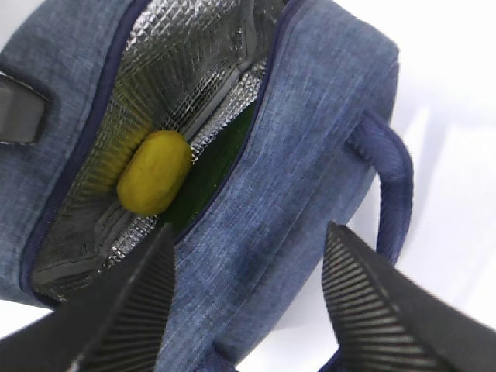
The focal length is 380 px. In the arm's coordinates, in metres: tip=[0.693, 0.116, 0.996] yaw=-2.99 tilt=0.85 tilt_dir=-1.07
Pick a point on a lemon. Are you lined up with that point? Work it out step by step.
Lemon: at (153, 176)
Going straight down, the gripper lands at: (332, 287)
Offset right in the image ≈ -0.102 m
Offset up in the image ≈ 0.070 m
Image right, in the arm's axes = (cos(yaw), sin(yaw)) = (cos(-2.99), sin(-2.99)) = (-0.989, -0.151)
Image up, in the arm's axes = (-sin(yaw), cos(yaw)) = (0.151, -0.989)
Move = offset right * image right + offset up * image up = -0.102 * (-0.989, -0.151) + 0.070 * (0.151, -0.989) = (0.111, -0.054) m
Target = tip + move = (0.693, 0.116) + (0.111, -0.054) = (0.804, 0.062) m
Distance to move = sqrt(0.111^2 + (-0.054)^2) = 0.123 m
Lined up (within 0.02 m)? 0.123 >= 0.02, so no
